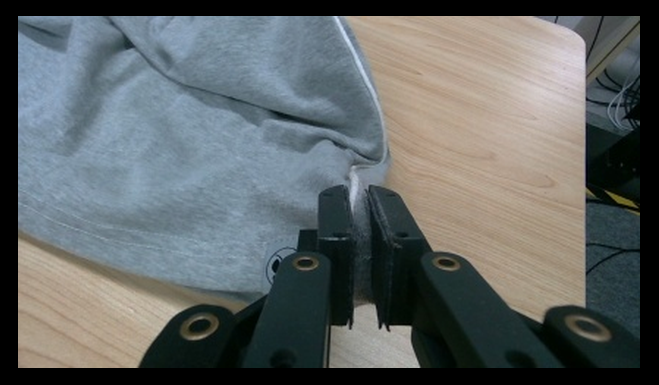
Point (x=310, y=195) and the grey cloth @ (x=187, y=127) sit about 0.098 meters from each other.
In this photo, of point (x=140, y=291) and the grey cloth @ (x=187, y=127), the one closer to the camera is point (x=140, y=291).
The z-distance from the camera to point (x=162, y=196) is 0.155 meters.
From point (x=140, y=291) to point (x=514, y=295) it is 0.189 meters.
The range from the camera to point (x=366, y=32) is 0.293 meters.
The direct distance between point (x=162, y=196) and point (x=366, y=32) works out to 0.234 meters.
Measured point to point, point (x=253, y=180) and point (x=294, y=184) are 0.023 meters apart.
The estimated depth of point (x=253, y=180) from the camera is 0.171 meters.
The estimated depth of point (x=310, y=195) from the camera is 0.154 meters.
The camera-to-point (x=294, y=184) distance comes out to 0.165 meters.
